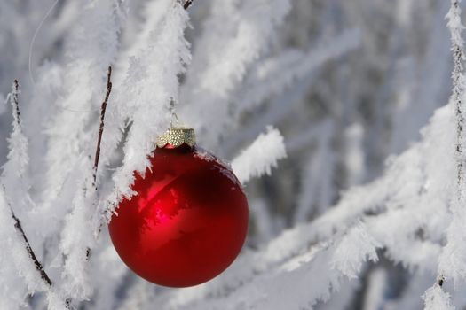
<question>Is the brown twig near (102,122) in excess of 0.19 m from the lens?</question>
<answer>Yes</answer>
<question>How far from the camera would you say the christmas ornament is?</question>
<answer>Around 0.363 m.</answer>
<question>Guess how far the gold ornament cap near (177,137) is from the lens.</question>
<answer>It's about 0.383 m away.</answer>
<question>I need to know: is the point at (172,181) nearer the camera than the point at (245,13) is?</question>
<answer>Yes</answer>
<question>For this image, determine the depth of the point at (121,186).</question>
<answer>Roughly 0.359 m.</answer>
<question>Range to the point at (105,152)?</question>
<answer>Approximately 0.381 m.</answer>
